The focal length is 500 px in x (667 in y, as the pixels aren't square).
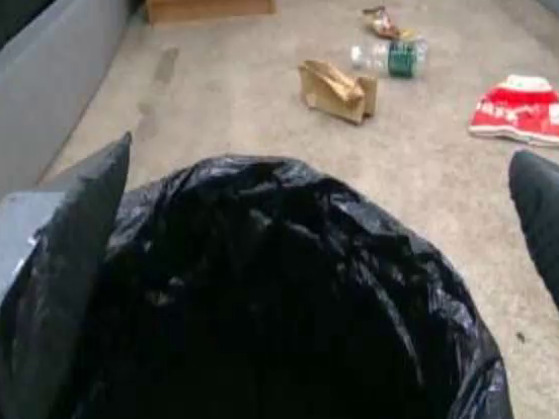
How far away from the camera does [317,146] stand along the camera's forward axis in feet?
3.065

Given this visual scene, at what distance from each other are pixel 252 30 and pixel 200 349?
1140 millimetres

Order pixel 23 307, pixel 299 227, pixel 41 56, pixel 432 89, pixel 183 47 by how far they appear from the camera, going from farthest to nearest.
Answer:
1. pixel 183 47
2. pixel 432 89
3. pixel 41 56
4. pixel 299 227
5. pixel 23 307

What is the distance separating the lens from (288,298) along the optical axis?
0.349m

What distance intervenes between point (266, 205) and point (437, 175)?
0.582 m

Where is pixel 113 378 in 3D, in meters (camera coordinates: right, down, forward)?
(-0.112, 0.085, 0.341)

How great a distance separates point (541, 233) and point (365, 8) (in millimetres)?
1471

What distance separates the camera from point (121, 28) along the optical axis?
1374 millimetres

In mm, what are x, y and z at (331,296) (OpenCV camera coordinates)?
(35, 43, 334)

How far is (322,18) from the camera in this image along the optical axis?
1445mm

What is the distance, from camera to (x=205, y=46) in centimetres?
134.3

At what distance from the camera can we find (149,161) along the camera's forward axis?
0.920 m

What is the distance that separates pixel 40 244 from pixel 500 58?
127.0cm

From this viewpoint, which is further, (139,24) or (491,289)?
(139,24)

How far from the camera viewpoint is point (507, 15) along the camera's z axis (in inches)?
54.68

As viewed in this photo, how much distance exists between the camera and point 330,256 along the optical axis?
328 millimetres

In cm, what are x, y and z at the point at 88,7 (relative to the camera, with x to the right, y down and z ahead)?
(-43.2, -34.4, 110.3)

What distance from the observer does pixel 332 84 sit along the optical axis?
0.987m

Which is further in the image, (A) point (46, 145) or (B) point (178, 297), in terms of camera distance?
(A) point (46, 145)

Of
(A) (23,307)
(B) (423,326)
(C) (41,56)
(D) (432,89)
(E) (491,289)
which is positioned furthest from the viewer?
(D) (432,89)

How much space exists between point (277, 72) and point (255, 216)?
88.5 centimetres

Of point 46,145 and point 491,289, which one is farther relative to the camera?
point 46,145

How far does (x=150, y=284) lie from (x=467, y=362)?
0.204 meters
